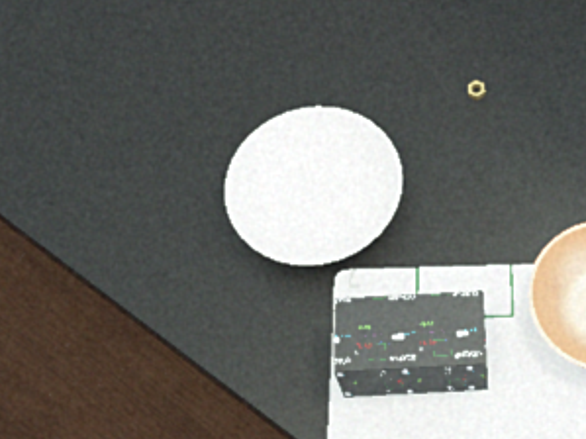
How much farther into the scene does point (69,230) lie than point (355,308)? -> 16.0 cm
distance from camera to point (26,136)? -> 123.6 cm
Could you tell me how far apart point (557,249) and the bowl at (312,185) really are? -> 24.7 cm
distance camera the bowl at (312,185) -> 115.6 cm
Checking: how far is point (557,249) from my camera right now? -> 105.6 cm
